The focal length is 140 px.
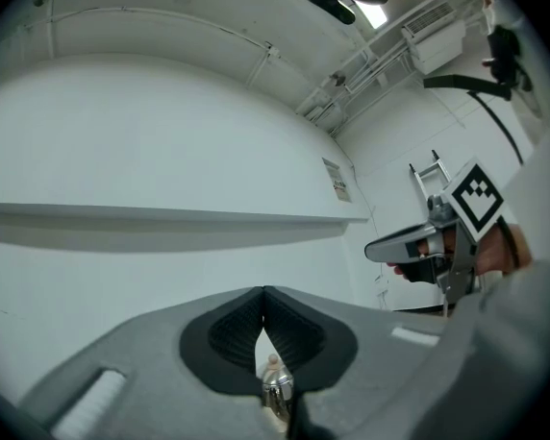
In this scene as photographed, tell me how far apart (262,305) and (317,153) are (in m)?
1.772

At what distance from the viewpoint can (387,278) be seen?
1.593 meters

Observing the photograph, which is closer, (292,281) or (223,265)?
(223,265)

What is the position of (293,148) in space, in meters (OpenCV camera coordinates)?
(0.179, -0.662, 1.259)

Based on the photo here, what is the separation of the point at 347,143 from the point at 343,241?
182.6 cm

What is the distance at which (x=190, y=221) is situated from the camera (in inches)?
26.36

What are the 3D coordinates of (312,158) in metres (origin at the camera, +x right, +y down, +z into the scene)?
(0.401, -0.635, 1.430)

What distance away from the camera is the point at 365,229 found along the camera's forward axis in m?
1.866

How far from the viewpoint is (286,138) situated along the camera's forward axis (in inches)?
49.16

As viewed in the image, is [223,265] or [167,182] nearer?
[167,182]

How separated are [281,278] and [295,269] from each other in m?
0.145

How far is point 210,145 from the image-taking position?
705mm

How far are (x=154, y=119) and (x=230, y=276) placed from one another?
95.0cm

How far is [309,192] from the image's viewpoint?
112.5 cm

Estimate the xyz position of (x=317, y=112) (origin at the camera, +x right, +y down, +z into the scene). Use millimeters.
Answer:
(673, -1626, 1880)

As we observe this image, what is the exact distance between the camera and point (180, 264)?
58.0cm

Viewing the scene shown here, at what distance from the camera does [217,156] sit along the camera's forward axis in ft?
2.342

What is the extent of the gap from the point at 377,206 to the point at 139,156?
2554 mm

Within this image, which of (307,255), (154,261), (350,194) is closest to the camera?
(154,261)

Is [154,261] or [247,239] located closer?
[154,261]

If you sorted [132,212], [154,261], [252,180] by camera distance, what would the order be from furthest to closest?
[252,180], [154,261], [132,212]

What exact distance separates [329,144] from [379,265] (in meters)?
1.922

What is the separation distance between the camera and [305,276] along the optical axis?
1.032m
